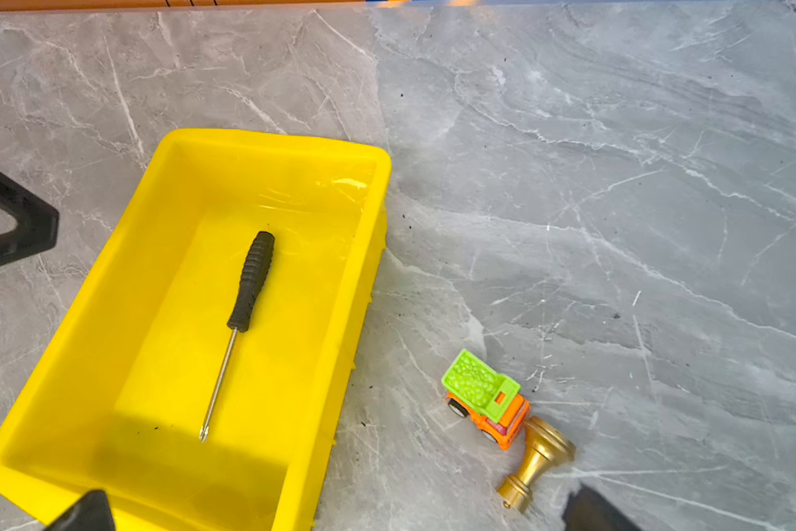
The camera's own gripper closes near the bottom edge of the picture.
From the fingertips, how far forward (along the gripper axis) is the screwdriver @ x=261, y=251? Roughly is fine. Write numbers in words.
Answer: Twenty-five centimetres.
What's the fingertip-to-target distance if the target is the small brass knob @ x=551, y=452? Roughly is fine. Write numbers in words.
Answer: Twenty centimetres.
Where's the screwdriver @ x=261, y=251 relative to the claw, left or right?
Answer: Left.
